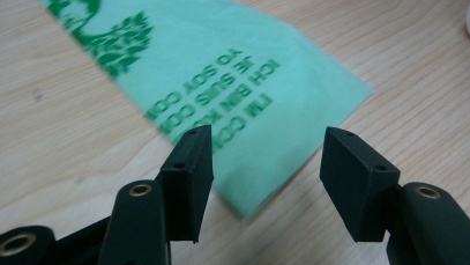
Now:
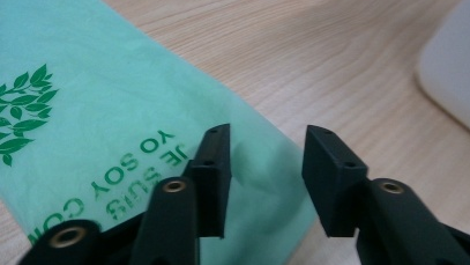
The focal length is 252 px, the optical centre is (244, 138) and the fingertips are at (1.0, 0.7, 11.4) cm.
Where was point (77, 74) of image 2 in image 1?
[167, 16]
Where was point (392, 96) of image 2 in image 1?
[441, 42]
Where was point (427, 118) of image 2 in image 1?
out of view
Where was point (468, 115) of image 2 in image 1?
out of view
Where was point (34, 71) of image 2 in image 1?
[135, 15]
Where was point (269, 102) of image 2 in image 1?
[332, 45]
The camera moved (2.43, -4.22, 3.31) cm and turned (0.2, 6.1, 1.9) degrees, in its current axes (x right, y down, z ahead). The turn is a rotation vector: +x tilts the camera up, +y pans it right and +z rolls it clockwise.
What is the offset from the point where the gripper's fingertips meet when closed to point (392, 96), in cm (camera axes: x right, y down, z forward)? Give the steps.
Match in image 1: (441, 42)
Lens distortion: small
With the camera's turn undone = (441, 42) rotated by (-0.2, -6.1, -1.9) degrees = (398, 44)
Disparity in y = 44 - 96 = -52 px
Pixels from centre = 44 - 138 = -94 px
Depth = (focal length * move down - pixels from centre * move ahead) / disparity = (252 * (-4.22) - (-94) * 3.31) / (-52) = (-1063.44 - (-311.14)) / (-52) = -752.3 / (-52) = 14.5 cm
Right of the camera = (x - centre x) * depth / focal length = (392 - 244) * 14.5 / 252 = 8.5 cm
Down from the camera = (y - centre y) * depth / focal length = (96 - 138) * 14.5 / 252 = -2.4 cm
From the fingertips = (right, down, depth) - fingertips = (8.5, -2.4, 14.5) - (1.0, 0.7, 11.4) = (7.5, -3.1, 3.1) cm
Would the fingertips close on that exact spot? no
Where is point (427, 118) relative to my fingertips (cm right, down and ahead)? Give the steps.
Match in image 1: out of view, so can't triangulate
Depth ≈ 13.5 cm
Right of the camera = (x - centre x) * depth / focal length = (427 - 244) * 13.5 / 252 = 9.8 cm
Down from the camera = (y - centre y) * depth / focal length = (118 - 138) * 13.5 / 252 = -1.1 cm
From the fingertips = (right, down, depth) - fingertips = (9.8, -1.1, 13.5) - (1.0, 0.7, 11.4) = (8.8, -1.8, 2.1) cm
Would the fingertips close on that exact spot? no
